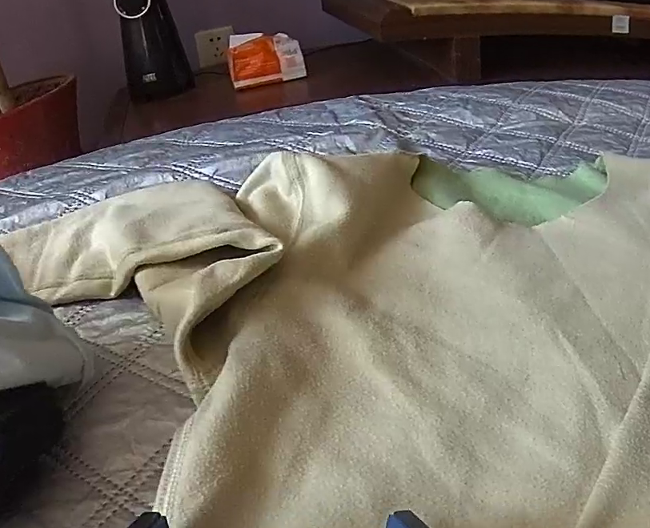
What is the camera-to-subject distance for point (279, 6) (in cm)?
127.0

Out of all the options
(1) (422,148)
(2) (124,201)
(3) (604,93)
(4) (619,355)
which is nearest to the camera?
(4) (619,355)

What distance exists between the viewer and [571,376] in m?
0.197

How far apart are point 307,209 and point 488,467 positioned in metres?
0.163

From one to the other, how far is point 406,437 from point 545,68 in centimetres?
96.5

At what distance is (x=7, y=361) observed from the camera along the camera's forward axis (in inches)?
7.41

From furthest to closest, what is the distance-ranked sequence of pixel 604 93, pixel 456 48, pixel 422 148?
pixel 456 48 → pixel 604 93 → pixel 422 148

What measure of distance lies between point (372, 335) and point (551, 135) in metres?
0.272

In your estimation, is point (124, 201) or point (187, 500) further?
point (124, 201)

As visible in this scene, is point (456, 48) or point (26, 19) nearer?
point (456, 48)

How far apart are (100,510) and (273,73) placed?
970mm

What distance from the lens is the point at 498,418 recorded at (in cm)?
18.8

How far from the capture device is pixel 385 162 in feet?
1.090

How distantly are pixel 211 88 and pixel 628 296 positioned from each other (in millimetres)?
980

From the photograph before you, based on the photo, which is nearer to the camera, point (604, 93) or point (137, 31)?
point (604, 93)

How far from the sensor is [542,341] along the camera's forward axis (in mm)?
215

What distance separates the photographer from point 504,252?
0.269 meters

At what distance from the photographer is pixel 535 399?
19.2cm

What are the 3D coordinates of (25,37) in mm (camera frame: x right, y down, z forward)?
(-643, -539, 1147)

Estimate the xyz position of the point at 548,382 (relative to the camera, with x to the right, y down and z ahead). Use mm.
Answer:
(79, 39, 197)

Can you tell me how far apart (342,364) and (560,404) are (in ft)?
0.266

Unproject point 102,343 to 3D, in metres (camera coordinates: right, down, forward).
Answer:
(-0.102, 0.034, 0.258)

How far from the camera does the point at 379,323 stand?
0.236 m
